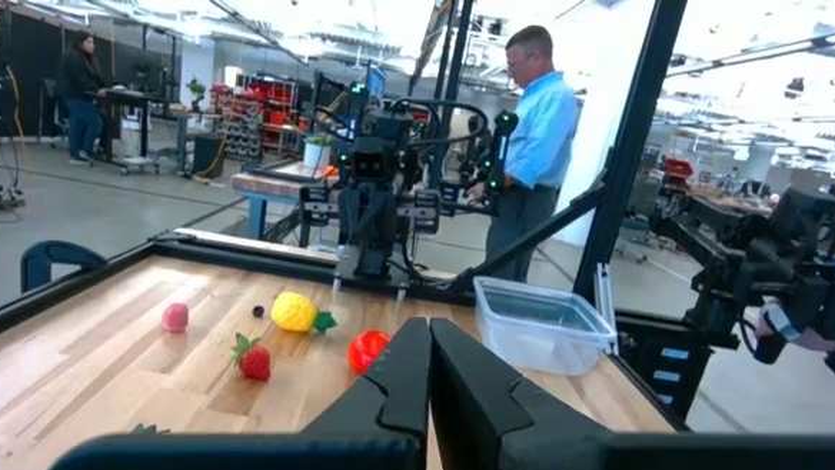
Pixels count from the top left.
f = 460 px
For the shortest reach from an image edge to the strawberry @ <252, 356>, should the arm enter from the left or right edge?
[A] left [B] right
A
If something struck the strawberry @ <252, 356> on its left as seen in the photo, would the strawberry @ <252, 356> move toward the middle or the edge of the frame?
[A] the middle [B] the edge
A
